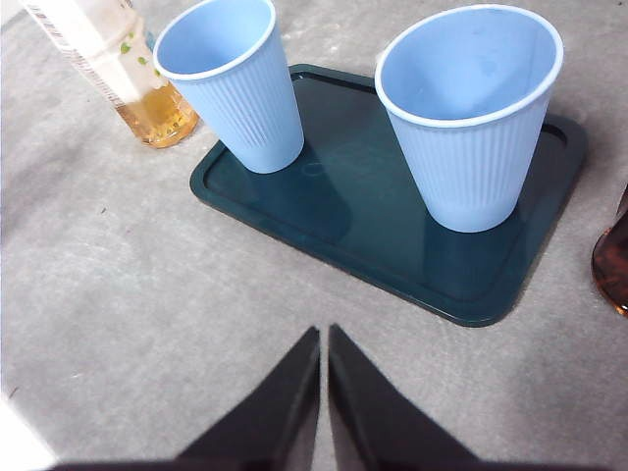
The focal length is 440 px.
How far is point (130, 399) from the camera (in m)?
0.287
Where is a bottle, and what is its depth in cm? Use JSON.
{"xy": [96, 33], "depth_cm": 31.3}
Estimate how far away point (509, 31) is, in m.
0.223
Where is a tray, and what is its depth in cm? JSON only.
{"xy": [345, 205], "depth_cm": 31.7}
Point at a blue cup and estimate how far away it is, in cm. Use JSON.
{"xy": [219, 51], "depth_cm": 32.0}
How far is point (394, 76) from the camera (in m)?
0.231
